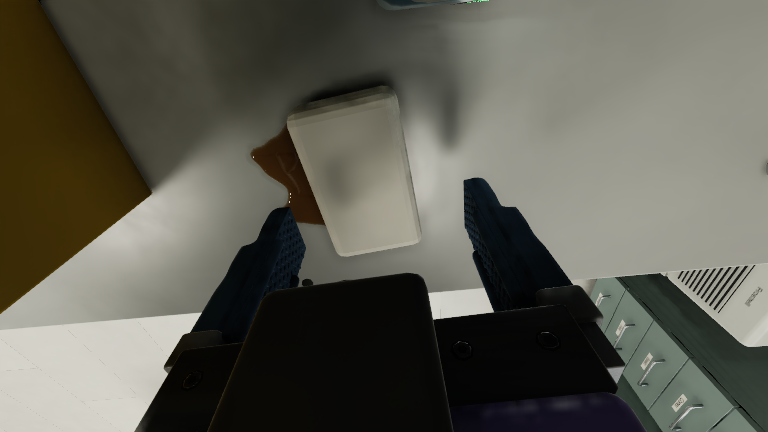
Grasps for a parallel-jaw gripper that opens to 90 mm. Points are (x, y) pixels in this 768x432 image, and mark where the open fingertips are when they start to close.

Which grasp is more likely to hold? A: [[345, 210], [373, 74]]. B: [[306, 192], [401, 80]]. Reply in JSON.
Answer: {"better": "B", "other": "finger_hits_object"}

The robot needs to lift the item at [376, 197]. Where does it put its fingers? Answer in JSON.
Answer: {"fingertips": [[301, 186], [426, 159]]}

